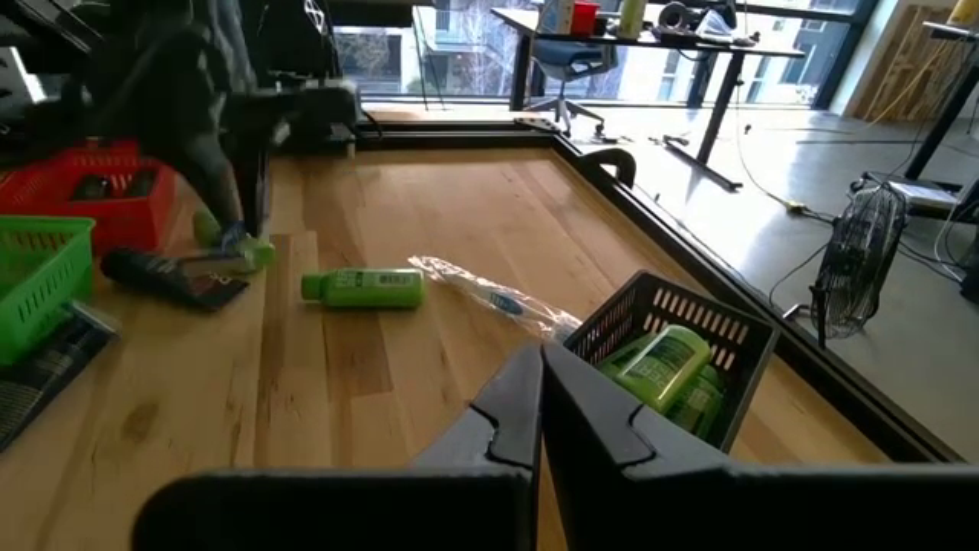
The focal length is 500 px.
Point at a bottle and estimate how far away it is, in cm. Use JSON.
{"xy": [348, 288], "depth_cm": 39.6}
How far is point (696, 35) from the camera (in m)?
2.565
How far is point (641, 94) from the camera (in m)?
3.933
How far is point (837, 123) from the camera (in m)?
4.593
